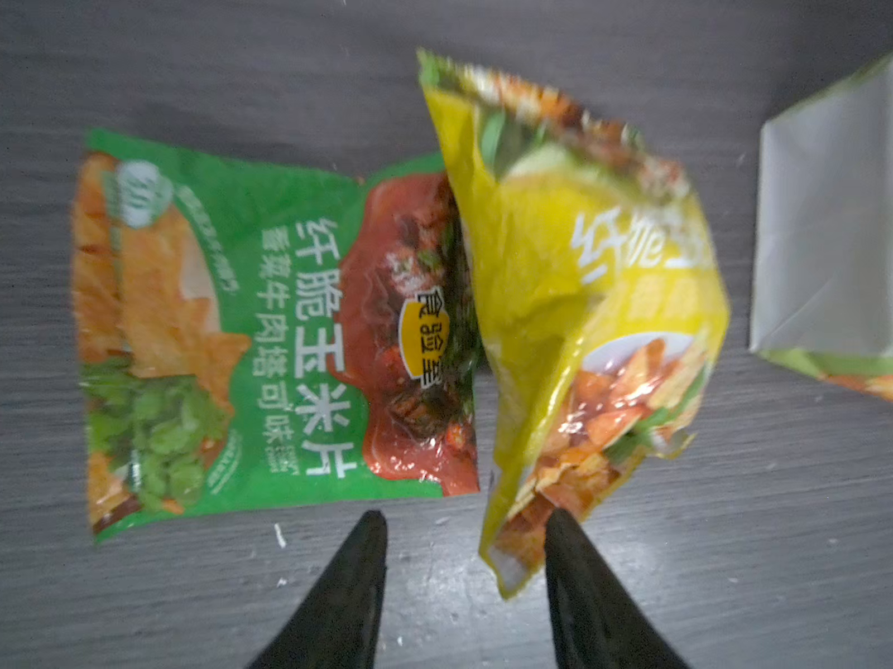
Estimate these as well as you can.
- Should a rope on the green packet near column 276, row 312 be pulled rightwards to centre it in the frame?
- yes
- Facing the lens head-on, would the green packet near column 276, row 312 be off to your left or right?
- right
